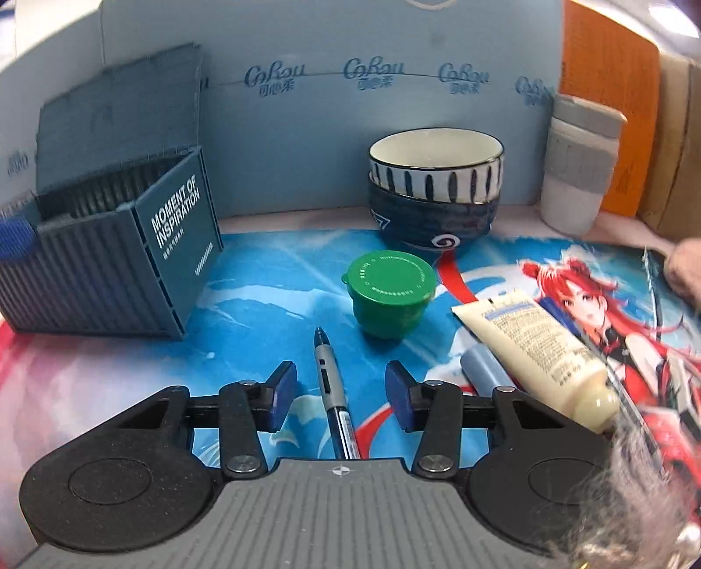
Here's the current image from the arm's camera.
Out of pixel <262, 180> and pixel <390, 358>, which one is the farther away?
Pixel <262, 180>, I'd say.

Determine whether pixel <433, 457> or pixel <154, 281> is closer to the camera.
Pixel <433, 457>.

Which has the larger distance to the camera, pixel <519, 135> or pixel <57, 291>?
Pixel <519, 135> is more distant.

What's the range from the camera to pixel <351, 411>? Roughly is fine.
It's 153 mm away.

